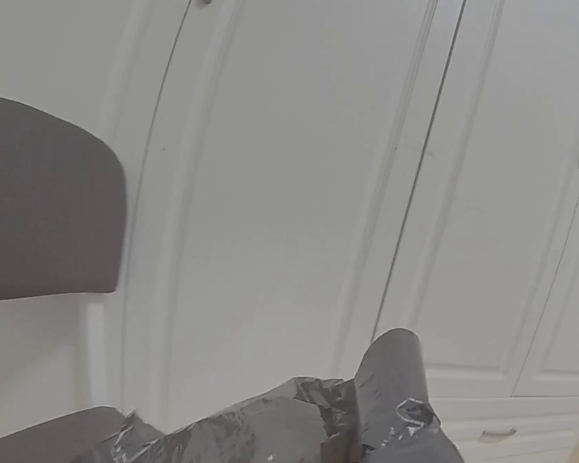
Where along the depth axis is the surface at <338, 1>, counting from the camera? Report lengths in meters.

0.514 meters

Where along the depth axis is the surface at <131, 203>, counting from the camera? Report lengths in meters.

0.513 meters

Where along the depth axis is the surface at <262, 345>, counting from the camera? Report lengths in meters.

0.562 meters

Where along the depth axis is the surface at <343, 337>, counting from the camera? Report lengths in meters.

0.580 meters

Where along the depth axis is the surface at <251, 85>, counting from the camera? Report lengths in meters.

0.517 meters

